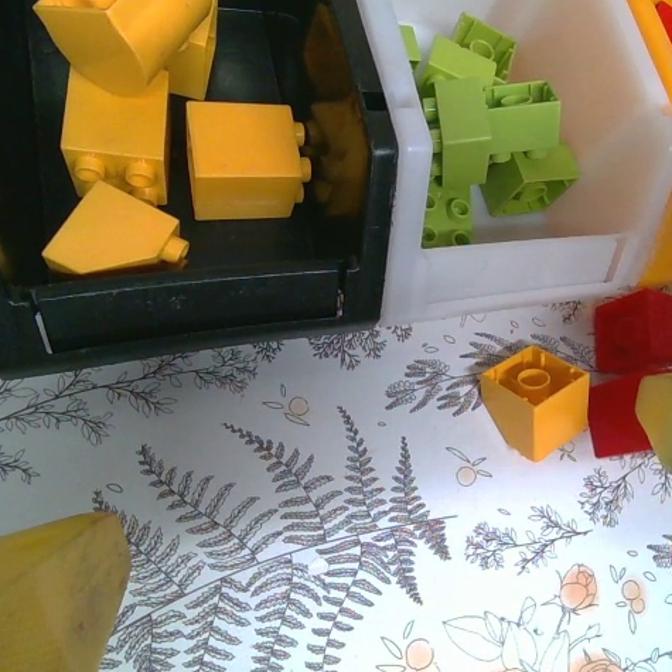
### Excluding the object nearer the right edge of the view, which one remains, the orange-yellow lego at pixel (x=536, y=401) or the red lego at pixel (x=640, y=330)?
the orange-yellow lego

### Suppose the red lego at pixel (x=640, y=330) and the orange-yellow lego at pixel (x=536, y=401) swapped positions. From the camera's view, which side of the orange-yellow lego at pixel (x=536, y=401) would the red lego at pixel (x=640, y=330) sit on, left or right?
left

